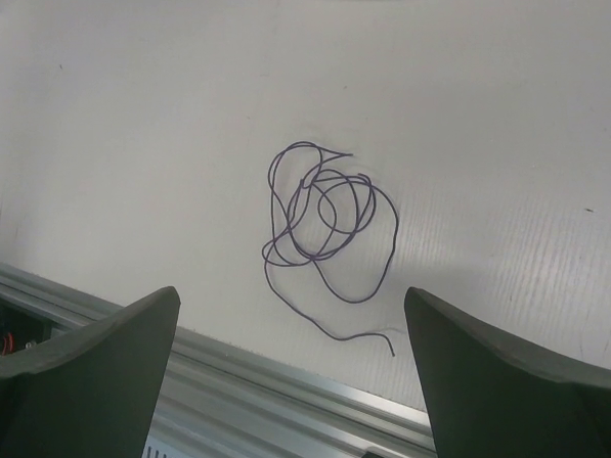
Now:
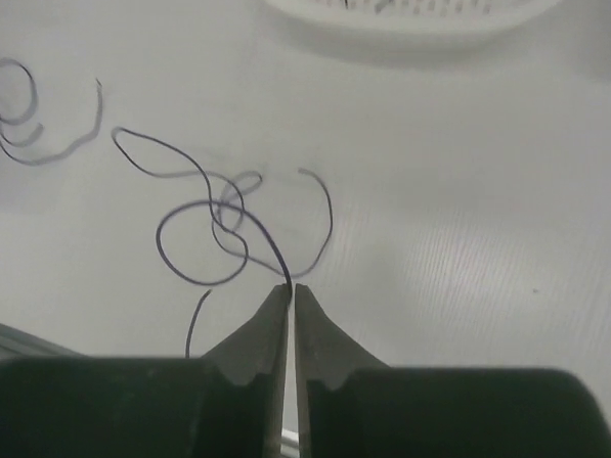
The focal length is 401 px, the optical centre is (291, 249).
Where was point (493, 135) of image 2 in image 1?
[531, 43]
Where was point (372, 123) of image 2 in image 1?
[396, 52]
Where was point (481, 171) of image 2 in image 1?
[518, 84]
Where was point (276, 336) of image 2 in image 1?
on the gripper
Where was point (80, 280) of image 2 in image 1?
[130, 241]
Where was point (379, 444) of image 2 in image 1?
on the gripper
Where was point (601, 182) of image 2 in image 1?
out of view
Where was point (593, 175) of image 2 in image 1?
out of view
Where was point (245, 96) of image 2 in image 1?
[271, 47]
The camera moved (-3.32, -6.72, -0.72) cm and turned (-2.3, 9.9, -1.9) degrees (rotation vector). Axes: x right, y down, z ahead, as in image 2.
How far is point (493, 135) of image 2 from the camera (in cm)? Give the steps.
In image 1: (531, 43)
Lens distortion: small
Corrected for the turn = (531, 43) rotated by (2.3, -9.9, 1.9) degrees = (455, 47)
Disparity in y = 47 - 135 = -88 px
Pixels from centre = 47 - 249 = -202 px
Depth = (focal length · move down - pixels from centre · move ahead) / disparity = (401 · (-6.72) - (-202) · (-0.72)) / (-88) = (-2694.72 - 145.44) / (-88) = -2840.16 / (-88) = 32.3 cm
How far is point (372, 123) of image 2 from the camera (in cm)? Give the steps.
In image 1: (396, 52)
Lens distortion: small
Corrected for the turn = (396, 52) rotated by (2.3, -9.9, 1.9) degrees = (332, 41)
Disparity in y = 41 - 123 = -82 px
Pixels from centre = 41 - 249 = -208 px
Depth = (focal length · move down - pixels from centre · move ahead) / disparity = (401 · (-6.72) - (-208) · (-0.72)) / (-82) = (-2694.72 - 149.76) / (-82) = -2844.48 / (-82) = 34.7 cm
